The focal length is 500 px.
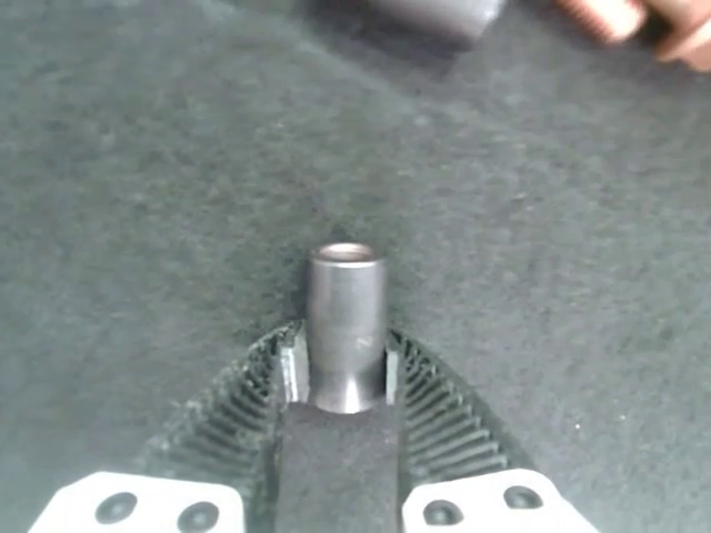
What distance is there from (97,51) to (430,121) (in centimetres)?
8.3

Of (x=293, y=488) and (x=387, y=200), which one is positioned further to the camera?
(x=293, y=488)

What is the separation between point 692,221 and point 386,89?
89 mm

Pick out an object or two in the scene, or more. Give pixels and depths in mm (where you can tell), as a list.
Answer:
- copper bolt (622, 17)
- grey metal sleeve (347, 305): 117 mm

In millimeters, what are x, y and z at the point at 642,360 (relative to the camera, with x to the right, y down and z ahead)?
(83, 29, 144)

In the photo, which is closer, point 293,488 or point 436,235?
point 436,235

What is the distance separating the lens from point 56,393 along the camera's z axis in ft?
0.487

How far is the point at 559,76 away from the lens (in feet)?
0.405

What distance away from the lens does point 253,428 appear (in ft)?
0.311

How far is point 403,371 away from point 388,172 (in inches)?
1.99

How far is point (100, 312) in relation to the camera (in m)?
0.141

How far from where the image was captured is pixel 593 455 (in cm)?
15.1

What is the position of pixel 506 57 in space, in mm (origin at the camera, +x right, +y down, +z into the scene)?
(37, -49, 122)

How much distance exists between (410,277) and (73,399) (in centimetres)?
10.5

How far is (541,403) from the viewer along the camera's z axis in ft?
0.480

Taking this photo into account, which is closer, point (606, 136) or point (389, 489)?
point (606, 136)

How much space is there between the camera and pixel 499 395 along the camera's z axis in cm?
14.7

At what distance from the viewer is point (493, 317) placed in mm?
140
